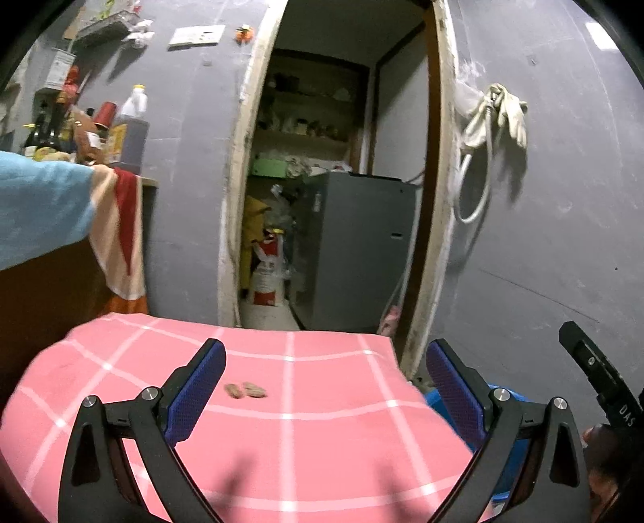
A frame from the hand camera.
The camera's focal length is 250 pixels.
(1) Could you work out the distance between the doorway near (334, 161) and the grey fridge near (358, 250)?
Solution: 108.7 cm or so.
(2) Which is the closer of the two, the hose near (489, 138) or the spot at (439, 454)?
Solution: Should be the spot at (439, 454).
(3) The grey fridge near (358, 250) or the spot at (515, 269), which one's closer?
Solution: It's the spot at (515, 269).
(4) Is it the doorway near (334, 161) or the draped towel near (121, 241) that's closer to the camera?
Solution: The draped towel is closest.
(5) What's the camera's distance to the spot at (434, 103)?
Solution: It's about 75.7 cm away.
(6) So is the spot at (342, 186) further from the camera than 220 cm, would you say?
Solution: no
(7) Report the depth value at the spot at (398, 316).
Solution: That's 120.8 cm.
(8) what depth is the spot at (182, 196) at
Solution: It's 56.9 cm away.
